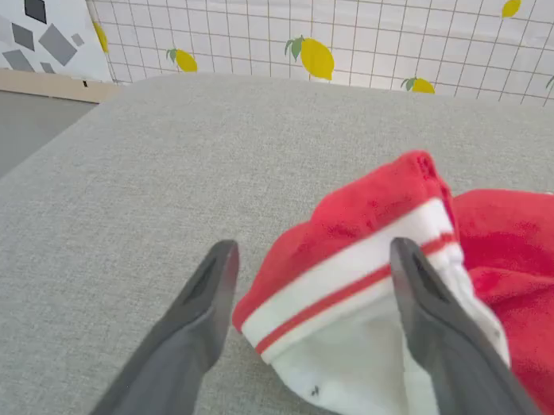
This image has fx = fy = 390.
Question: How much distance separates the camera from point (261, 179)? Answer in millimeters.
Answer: 284 millimeters

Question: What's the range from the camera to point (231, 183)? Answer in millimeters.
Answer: 282 millimeters

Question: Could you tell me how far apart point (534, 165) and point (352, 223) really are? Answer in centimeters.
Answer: 25.5 centimeters

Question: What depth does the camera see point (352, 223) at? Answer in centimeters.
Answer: 11.4 centimeters

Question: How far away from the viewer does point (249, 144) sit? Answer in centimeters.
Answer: 32.1 centimeters

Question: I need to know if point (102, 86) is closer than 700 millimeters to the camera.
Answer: no

